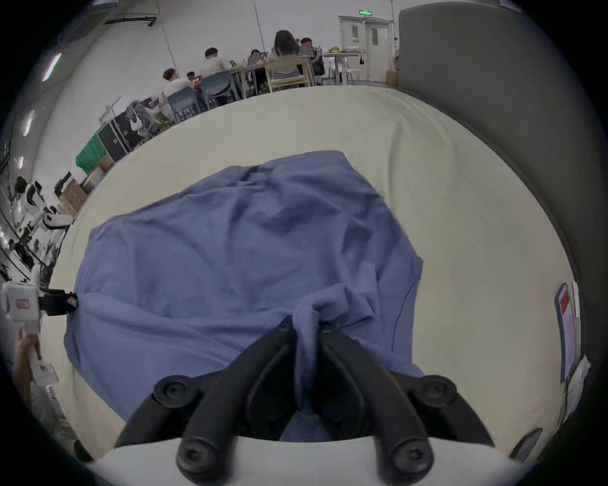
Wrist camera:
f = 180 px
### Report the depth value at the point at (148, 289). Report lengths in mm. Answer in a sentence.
From where the picture was taken, the point at (148, 289) is about 204 mm away.

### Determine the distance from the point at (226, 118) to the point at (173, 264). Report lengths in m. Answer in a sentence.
The direct distance between the point at (226, 118) and the point at (173, 264) works out to 0.562 m.

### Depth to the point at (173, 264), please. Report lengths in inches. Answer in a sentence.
The point at (173, 264) has a depth from the camera of 8.7 in.

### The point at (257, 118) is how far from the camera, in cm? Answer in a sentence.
The range from the camera to the point at (257, 118) is 42.1 cm.

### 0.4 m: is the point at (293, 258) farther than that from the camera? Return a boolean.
False

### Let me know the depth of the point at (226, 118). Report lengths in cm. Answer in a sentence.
From the lens, the point at (226, 118) is about 50.4 cm away.

